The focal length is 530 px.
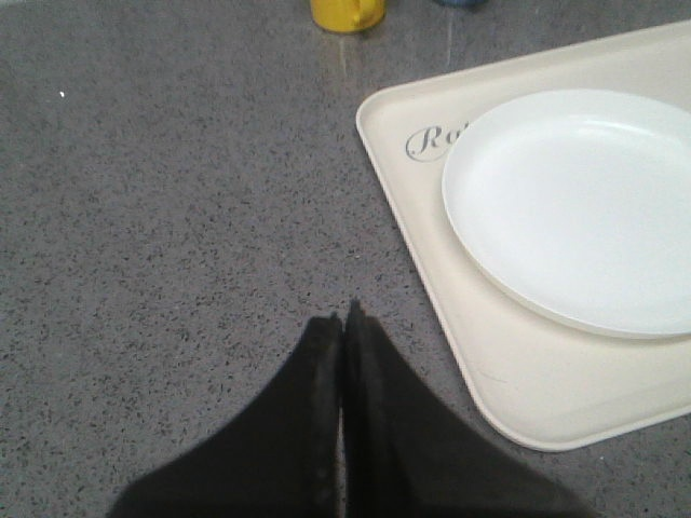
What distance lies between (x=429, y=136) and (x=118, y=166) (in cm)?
22.5

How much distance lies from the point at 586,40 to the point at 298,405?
1.512 ft

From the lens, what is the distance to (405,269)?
30.8 cm

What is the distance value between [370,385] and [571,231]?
10.23 inches

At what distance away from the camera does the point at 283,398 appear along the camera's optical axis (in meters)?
0.083

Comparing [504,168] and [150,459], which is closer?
[150,459]

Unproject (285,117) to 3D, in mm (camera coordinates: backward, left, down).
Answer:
(-409, 47, -91)

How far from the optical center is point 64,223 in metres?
0.351

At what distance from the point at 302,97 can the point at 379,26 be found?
4.69 inches

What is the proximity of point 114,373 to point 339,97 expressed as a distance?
0.846 feet

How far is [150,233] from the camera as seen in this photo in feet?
1.117

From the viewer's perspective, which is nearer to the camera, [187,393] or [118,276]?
[187,393]

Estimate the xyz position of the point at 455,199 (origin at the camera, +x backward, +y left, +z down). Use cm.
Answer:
(-32.5, -6.7, -2.2)

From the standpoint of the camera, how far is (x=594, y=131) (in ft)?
1.192

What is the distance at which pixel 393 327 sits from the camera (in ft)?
0.932

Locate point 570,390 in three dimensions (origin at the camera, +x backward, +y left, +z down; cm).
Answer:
(-25.4, -10.7, 7.4)

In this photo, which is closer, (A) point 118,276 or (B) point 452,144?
(A) point 118,276

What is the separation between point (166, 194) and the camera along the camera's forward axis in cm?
36.2

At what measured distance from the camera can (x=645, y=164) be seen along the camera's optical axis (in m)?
0.343

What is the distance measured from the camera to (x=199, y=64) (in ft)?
1.524

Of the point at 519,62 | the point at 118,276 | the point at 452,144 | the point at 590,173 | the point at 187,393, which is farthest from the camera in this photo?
the point at 519,62

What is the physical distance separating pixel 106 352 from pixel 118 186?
132 mm

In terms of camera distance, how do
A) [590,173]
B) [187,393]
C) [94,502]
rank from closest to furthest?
[94,502] → [187,393] → [590,173]
